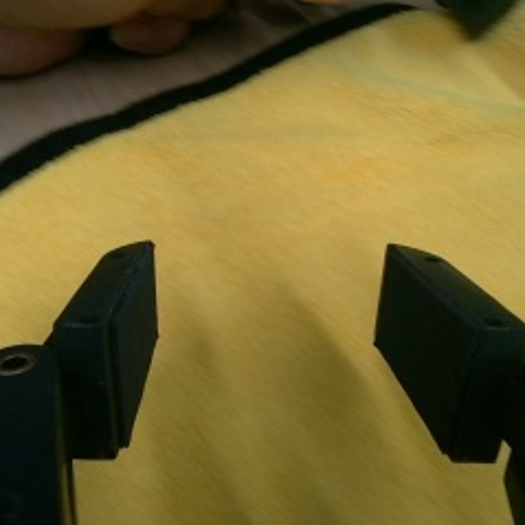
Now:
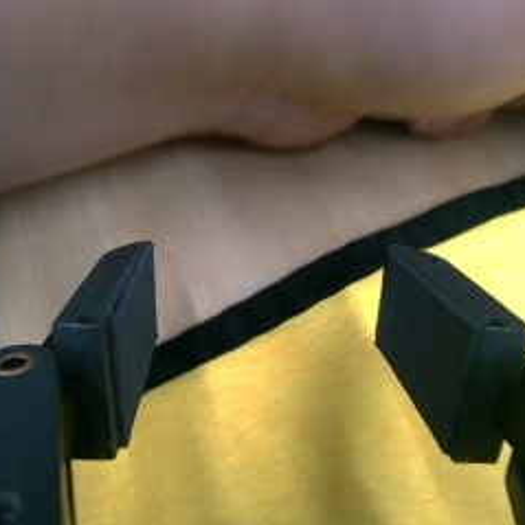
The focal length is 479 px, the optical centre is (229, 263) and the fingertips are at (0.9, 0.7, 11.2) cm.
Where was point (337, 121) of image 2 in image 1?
[38, 37]
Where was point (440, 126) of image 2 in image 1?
[132, 36]
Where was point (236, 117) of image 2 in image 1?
out of view
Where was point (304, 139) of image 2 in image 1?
[22, 63]
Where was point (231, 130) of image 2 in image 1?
out of view
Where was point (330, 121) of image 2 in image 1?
[29, 38]
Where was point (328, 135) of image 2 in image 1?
[47, 59]
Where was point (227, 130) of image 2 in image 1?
out of view
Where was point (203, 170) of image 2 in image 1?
out of view
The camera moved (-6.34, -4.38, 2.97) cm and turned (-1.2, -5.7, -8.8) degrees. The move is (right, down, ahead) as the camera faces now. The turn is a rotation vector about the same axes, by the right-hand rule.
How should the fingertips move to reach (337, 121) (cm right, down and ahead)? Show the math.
Same point in image 1: (38, 37)
Lens distortion: small
Without the rotation = (38, 37) rotated by (1.2, 5.7, 8.8) degrees = (126, 9)
Shift in x = 126 - 337 = -211 px
Pixels from centre = 126 - 229 = -103 px
Depth = (focal length * move right - pixels from centre * move ahead) / shift = (479 * (-6.34) - (-103) * 2.97) / (-211) = (-3036.86 - (-305.91)) / (-211) = -2730.95 / (-211) = 12.9 cm
Right of the camera = (x - centre x) * depth / focal length = (337 - 229) * 12.9 / 479 = 2.9 cm
Down from the camera = (y - centre y) * depth / focal length = (121 - 263) * 12.9 / 479 = -3.8 cm
From the fingertips = (right, down, depth) - fingertips = (2.9, -3.8, 12.9) - (0.9, 0.7, 11.2) = (2.0, -4.5, 1.7) cm
Between the fingers? no
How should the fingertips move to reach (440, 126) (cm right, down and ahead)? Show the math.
Same point in image 1: (132, 36)
Lens distortion: small
Without the rotation = (132, 36) rotated by (1.2, 5.7, 8.8) degrees = (216, 18)
Shift in x = 216 - 440 = -224 px
Pixels from centre = 216 - 229 = -13 px
Depth = (focal length * move right - pixels from centre * move ahead) / shift = (479 * (-6.34) - (-13) * 2.97) / (-224) = (-3036.86 - (-38.61)) / (-224) = -2998.25 / (-224) = 13.4 cm
Right of the camera = (x - centre x) * depth / focal length = (440 - 229) * 13.4 / 479 = 5.9 cm
Down from the camera = (y - centre y) * depth / focal length = (126 - 263) * 13.4 / 479 = -3.8 cm
From the fingertips = (right, down, depth) - fingertips = (5.9, -3.8, 13.4) - (0.9, 0.7, 11.2) = (5.0, -4.5, 2.2) cm
Between the fingers? no
